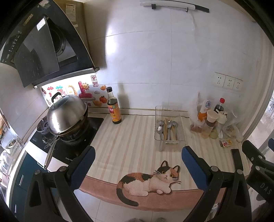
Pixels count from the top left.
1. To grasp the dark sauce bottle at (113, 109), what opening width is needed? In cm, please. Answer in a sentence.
The width across the dark sauce bottle at (113, 109) works out to 6.1 cm.
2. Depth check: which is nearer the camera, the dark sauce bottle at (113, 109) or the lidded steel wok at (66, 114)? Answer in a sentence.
Between the dark sauce bottle at (113, 109) and the lidded steel wok at (66, 114), the lens is nearest to the lidded steel wok.
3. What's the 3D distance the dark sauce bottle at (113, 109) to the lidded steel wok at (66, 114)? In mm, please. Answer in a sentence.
The 3D distance between the dark sauce bottle at (113, 109) and the lidded steel wok at (66, 114) comes to 266 mm.
